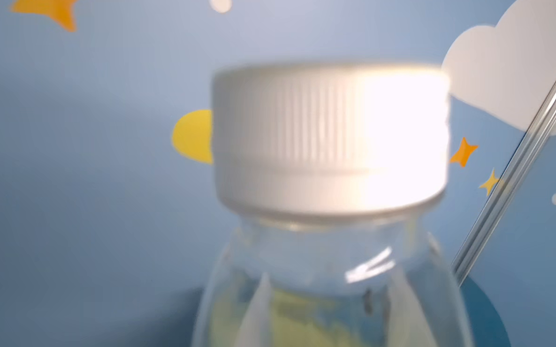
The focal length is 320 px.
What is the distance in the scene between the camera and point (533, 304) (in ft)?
1.91

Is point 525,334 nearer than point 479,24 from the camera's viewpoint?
No

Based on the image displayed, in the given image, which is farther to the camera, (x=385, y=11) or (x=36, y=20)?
(x=385, y=11)

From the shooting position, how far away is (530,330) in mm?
584

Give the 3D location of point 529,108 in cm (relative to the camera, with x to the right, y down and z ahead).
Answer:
(51.0, -12.4, 56.7)

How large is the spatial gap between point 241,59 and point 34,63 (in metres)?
0.19

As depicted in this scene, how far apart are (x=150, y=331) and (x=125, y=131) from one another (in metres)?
0.33

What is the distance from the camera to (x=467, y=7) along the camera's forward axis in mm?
432

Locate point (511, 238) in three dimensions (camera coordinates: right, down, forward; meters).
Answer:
(0.538, 0.140, 0.640)

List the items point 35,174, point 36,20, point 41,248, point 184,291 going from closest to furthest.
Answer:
point 36,20, point 35,174, point 41,248, point 184,291

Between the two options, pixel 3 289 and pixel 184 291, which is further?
pixel 184 291

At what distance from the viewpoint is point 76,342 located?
0.52 metres

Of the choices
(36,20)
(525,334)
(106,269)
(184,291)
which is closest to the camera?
(36,20)

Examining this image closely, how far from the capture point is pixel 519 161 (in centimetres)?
61.6

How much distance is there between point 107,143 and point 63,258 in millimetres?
161

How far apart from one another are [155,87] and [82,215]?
0.575ft

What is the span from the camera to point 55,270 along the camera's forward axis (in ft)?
1.47

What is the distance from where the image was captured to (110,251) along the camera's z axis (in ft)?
1.50

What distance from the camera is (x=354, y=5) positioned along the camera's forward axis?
39.1 cm

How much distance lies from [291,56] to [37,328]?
487mm

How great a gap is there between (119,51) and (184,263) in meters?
0.29

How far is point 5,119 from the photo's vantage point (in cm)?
35.6

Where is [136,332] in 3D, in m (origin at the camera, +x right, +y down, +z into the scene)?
(-0.221, 0.240, 0.541)
